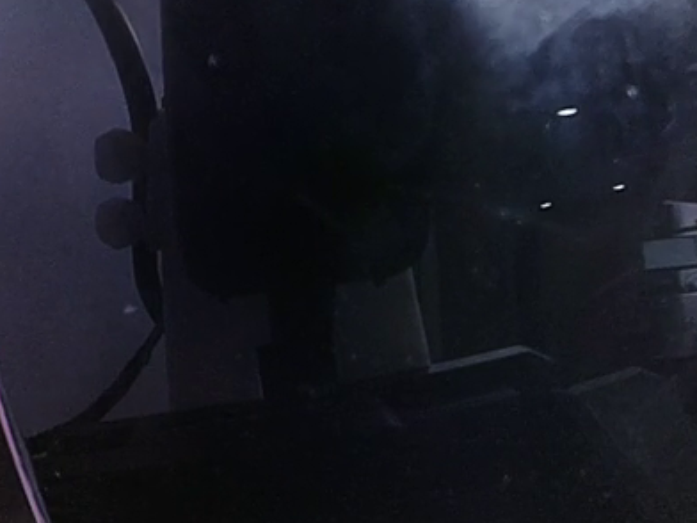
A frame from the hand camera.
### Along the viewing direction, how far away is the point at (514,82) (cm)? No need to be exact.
4cm

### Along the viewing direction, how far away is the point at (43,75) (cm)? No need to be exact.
4cm

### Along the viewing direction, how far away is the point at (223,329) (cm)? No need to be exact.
5cm

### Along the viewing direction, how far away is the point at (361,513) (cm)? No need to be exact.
6cm

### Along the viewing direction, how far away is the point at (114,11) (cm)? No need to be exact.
4cm

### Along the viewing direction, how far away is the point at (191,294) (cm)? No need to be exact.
5cm

